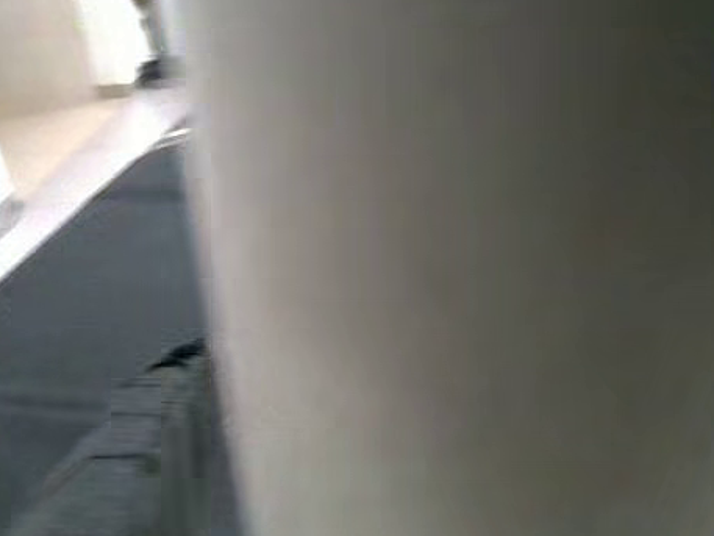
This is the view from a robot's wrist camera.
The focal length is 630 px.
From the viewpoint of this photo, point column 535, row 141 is 5.6 centimetres away.
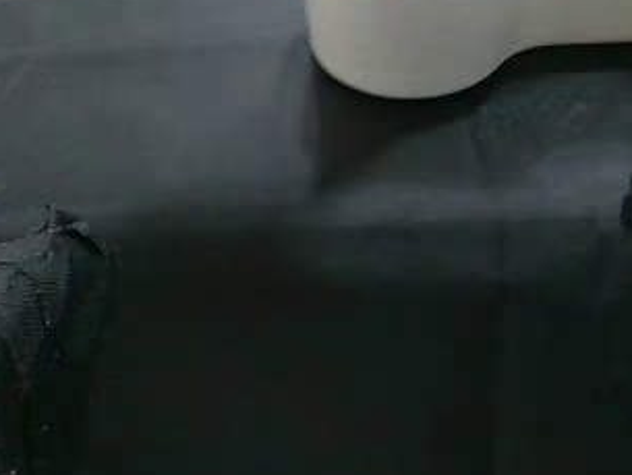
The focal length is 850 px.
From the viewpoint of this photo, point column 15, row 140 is 18.8 centimetres away.
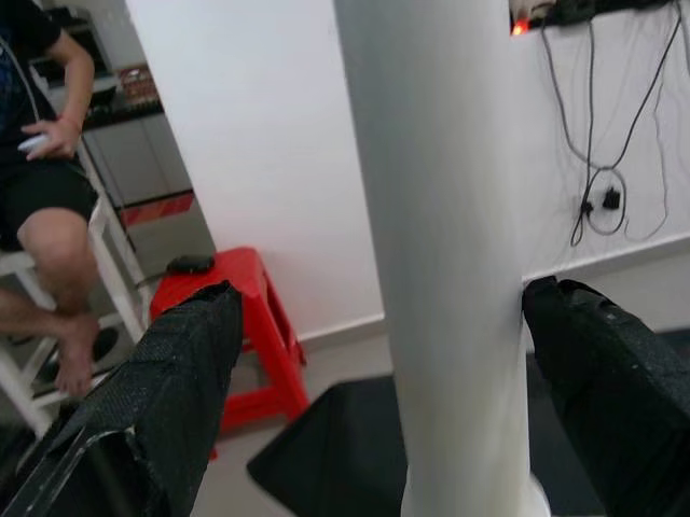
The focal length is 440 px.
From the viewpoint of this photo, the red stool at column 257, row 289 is 96.6 centimetres away.
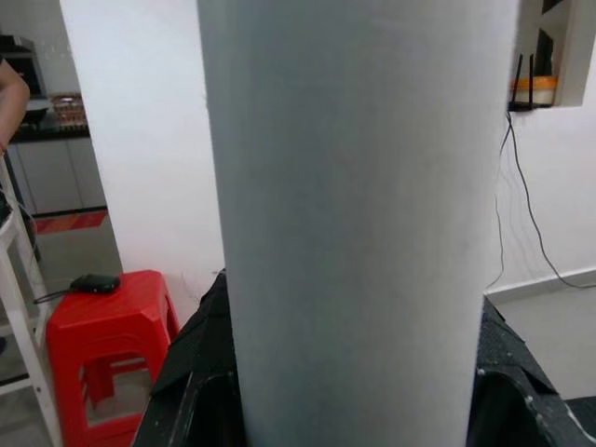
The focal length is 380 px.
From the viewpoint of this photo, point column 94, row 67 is 90.6 centimetres away.
